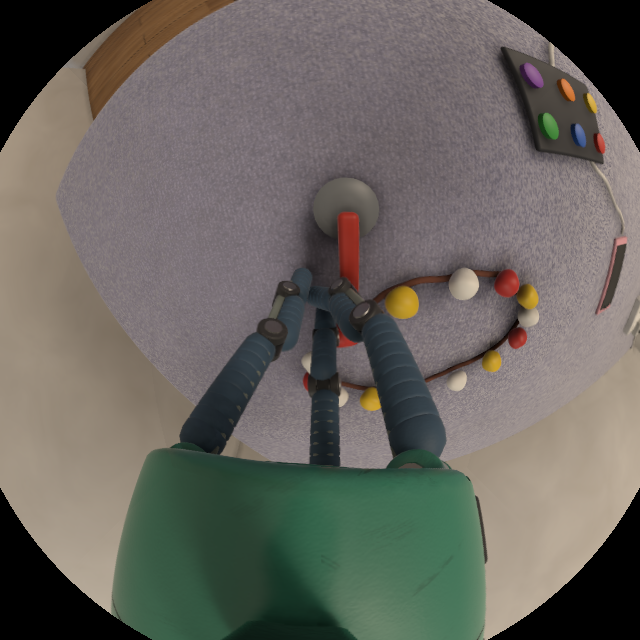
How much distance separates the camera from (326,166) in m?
0.13

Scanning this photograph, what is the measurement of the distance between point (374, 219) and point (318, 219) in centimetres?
3.7

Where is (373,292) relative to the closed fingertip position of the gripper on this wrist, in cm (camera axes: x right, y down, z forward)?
(4.5, -0.1, 2.0)

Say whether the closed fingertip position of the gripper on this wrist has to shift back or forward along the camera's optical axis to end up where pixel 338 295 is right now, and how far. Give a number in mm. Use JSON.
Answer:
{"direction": "back", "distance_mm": 43}

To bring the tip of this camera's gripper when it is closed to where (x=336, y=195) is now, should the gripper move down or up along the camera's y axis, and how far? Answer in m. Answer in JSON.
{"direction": "up", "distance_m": 0.055}

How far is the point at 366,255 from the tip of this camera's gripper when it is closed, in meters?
0.05

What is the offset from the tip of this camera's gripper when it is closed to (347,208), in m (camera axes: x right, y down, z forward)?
(0.016, -0.048, -0.040)

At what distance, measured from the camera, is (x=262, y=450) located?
0.44 m

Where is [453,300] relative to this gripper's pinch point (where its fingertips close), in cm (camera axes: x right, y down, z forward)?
(12.8, 0.4, 1.9)

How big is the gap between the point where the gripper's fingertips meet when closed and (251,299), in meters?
0.07

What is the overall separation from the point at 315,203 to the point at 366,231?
3.9cm

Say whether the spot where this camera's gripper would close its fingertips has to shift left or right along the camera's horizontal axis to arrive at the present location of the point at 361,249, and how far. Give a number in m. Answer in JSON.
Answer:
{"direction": "right", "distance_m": 0.031}

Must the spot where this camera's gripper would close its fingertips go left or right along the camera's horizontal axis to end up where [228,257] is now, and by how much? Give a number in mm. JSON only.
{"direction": "left", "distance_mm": 81}

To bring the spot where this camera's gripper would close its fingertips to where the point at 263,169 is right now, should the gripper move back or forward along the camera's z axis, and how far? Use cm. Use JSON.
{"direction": "back", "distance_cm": 3.7}

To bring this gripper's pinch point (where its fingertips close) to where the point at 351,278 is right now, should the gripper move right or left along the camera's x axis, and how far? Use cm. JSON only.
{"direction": "right", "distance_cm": 1.9}

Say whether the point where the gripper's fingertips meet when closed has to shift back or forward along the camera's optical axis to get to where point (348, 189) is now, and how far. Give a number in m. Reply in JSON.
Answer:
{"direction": "back", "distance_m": 0.047}

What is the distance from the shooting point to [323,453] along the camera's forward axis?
0.301 ft

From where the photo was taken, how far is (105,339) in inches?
23.59

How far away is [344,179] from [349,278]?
0.216ft

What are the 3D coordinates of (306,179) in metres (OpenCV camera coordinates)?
(-0.010, -0.101, 0.133)
